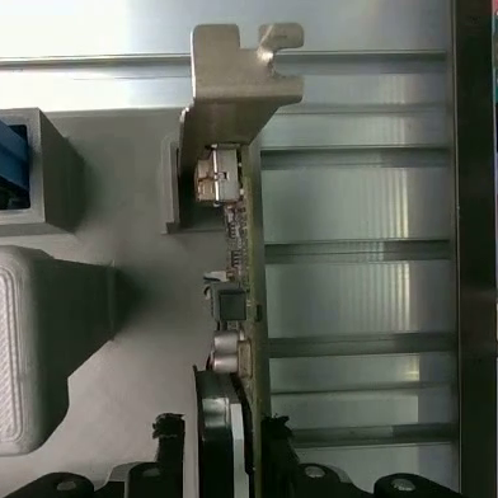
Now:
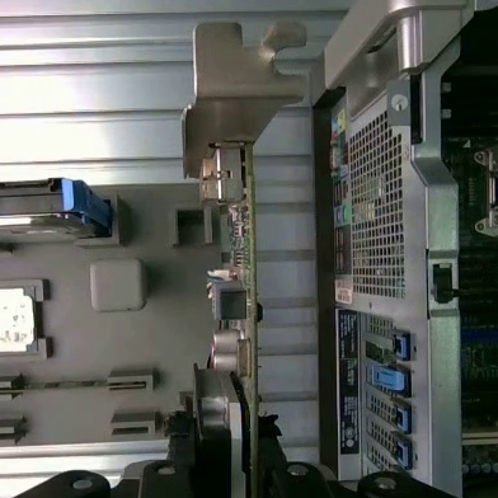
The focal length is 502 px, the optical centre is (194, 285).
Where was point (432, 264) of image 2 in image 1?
out of view
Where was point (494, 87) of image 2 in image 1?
out of view
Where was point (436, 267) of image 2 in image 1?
out of view
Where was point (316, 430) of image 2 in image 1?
out of view
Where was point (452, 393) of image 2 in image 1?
out of view
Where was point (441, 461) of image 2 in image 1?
out of view
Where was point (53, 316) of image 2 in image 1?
out of view
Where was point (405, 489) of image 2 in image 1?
on the gripper
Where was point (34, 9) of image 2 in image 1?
out of view
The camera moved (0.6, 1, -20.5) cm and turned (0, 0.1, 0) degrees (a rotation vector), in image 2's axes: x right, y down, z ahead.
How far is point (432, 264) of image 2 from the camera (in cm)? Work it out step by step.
Same point in image 1: out of view, so can't triangulate
Depth ~ 25.2 cm
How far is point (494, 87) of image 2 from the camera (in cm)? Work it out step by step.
Same point in image 1: out of view, so can't triangulate
Depth ~ 39.7 cm
